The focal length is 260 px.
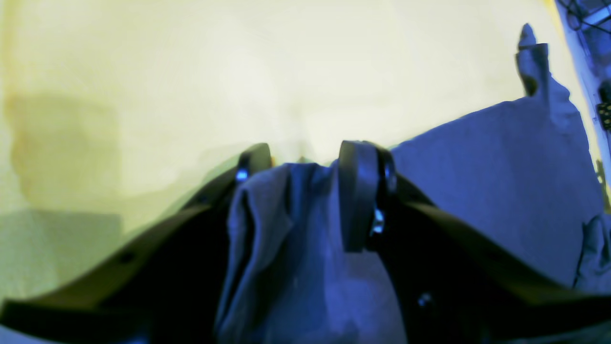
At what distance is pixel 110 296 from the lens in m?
0.050

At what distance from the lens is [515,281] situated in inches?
2.01
